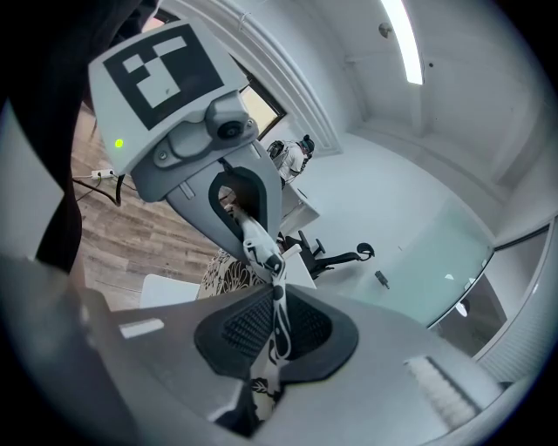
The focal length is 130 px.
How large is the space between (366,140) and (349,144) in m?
0.343

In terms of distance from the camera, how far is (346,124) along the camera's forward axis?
7.145 feet

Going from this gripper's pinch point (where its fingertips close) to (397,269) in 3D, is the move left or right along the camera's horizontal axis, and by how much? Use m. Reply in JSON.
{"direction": "right", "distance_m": 1.316}

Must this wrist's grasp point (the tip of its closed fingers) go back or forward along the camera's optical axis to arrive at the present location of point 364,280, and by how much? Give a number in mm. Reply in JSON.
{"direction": "forward", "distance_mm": 1232}

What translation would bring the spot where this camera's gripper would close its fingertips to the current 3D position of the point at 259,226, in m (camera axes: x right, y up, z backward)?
(-0.015, 0.048, -0.019)

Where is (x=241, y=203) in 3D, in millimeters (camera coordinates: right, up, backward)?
(-45, 19, -142)

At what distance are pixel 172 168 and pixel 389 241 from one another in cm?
188.3

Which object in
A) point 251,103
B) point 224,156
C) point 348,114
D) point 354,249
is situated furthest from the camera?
point 348,114

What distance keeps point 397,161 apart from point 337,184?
1032mm

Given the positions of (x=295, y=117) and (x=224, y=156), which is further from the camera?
(x=295, y=117)

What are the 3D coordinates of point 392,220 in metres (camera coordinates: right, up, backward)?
(1.400, -0.005, -1.363)

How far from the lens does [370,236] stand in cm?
148.8

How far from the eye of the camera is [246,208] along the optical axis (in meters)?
0.141

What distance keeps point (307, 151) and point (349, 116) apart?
1.673m

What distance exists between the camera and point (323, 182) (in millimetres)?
2290

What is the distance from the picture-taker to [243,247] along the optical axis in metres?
0.118

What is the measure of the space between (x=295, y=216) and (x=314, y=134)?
5.455 ft

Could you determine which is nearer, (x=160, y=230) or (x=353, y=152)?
(x=160, y=230)

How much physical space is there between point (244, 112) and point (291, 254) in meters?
0.454

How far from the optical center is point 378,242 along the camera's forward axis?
1.397 meters

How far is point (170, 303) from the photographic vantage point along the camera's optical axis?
1.112 feet

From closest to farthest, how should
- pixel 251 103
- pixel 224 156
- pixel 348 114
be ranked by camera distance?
1. pixel 224 156
2. pixel 251 103
3. pixel 348 114

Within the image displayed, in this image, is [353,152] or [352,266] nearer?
[352,266]

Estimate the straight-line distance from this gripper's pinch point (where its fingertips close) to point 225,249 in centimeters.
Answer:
5.4

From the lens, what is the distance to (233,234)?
118 millimetres

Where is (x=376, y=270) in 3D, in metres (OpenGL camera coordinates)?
(1.119, -0.594, -1.300)

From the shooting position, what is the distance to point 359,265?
1.452 m
